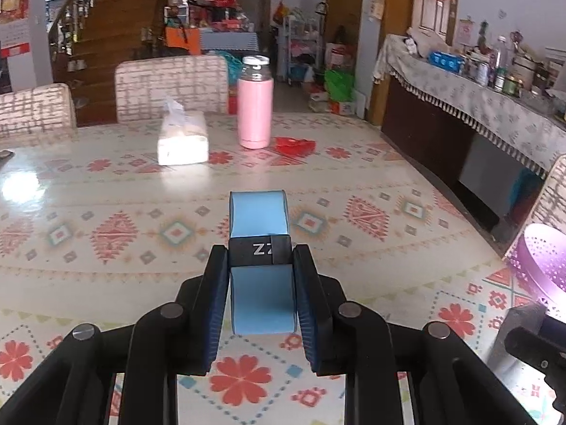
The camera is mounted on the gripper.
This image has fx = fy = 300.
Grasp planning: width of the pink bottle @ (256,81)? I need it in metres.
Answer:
0.07 m.
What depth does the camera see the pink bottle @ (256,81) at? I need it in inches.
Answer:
21 in.
